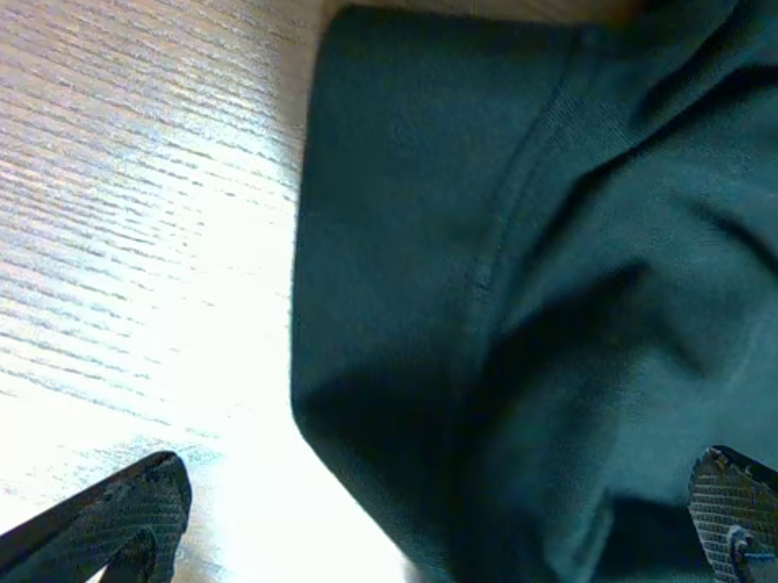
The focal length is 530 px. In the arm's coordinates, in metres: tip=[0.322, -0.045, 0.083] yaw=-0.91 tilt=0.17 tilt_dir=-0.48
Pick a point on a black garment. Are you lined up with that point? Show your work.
Black garment: at (667, 239)
Where the gripper would land: (395, 280)
Gap right in the image ≈ 0.098 m
Gap up in the image ≈ 0.012 m
Image right, in the arm's axes = (cos(yaw), sin(yaw)) = (cos(-0.91), sin(-0.91)) = (0.614, -0.790)
Image up, in the arm's axes = (-sin(yaw), cos(yaw)) = (0.790, 0.614)
Move = gap right × image right + gap up × image up = 0.098 × (0.614, -0.790) + 0.012 × (0.790, 0.614) = (0.070, -0.070) m
Target = tip + move = (0.322, -0.045) + (0.070, -0.070) = (0.392, -0.115) m
Distance to move = √(0.070² + (-0.070)²) = 0.099 m
Lined up (within 0.02 m)? 0.099 ≥ 0.02, so no
